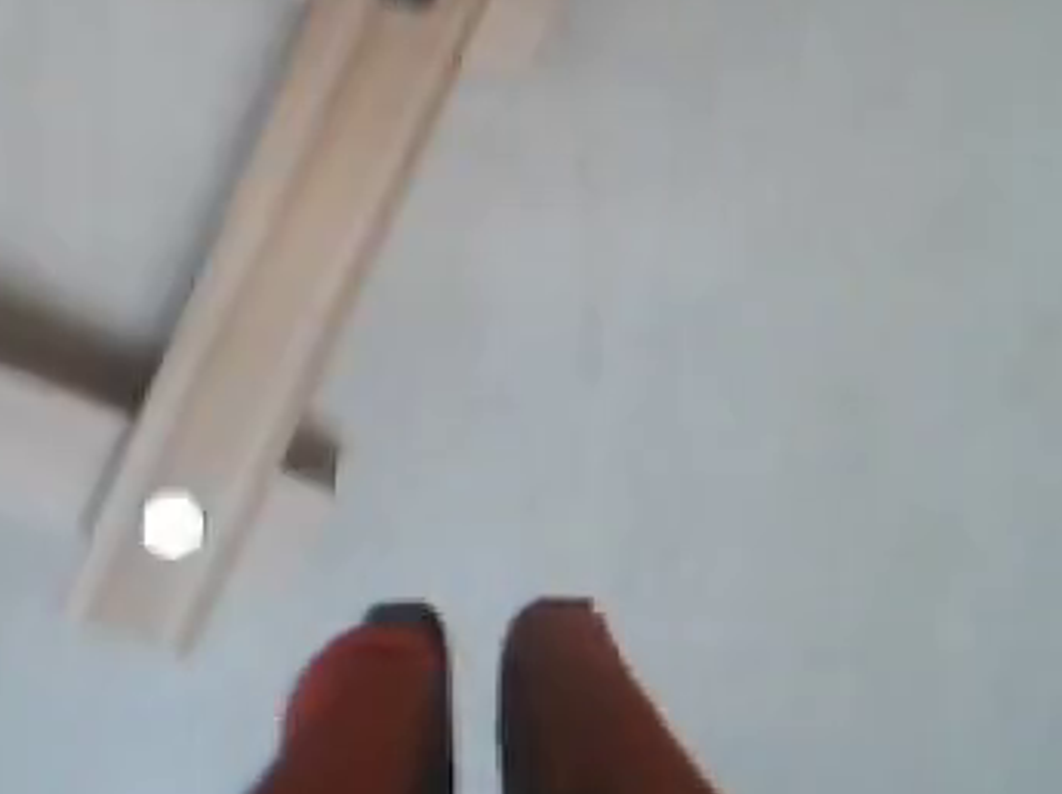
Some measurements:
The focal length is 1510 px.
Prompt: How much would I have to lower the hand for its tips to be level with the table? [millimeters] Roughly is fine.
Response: 72

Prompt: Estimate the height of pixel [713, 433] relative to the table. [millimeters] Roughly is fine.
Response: 0

